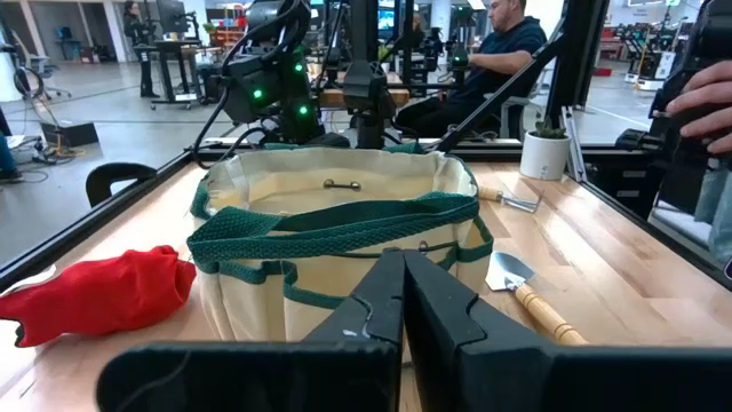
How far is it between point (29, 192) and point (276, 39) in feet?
10.503

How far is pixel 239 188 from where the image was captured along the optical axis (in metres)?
0.284

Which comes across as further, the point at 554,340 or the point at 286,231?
the point at 554,340

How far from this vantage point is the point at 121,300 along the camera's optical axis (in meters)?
0.312

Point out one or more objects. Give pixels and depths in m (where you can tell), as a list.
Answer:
- bag (332,218)
- table (623,254): 0.442 m

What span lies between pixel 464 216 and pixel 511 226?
1.120 ft

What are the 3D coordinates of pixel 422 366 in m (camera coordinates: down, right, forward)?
(0.034, 0.012, 0.081)

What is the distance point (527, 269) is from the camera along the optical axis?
410 mm

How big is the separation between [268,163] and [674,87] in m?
0.840

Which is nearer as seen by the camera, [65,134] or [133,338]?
[133,338]

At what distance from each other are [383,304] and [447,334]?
14 millimetres

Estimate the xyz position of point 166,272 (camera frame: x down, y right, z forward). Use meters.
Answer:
(0.055, -0.176, 0.321)

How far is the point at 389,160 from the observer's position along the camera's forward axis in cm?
30.7

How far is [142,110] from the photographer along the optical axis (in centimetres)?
412.2

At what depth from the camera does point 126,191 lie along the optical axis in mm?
595

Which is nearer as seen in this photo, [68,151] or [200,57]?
[68,151]

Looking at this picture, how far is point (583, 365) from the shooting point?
0.034 meters

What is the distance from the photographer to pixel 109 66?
476.8 centimetres
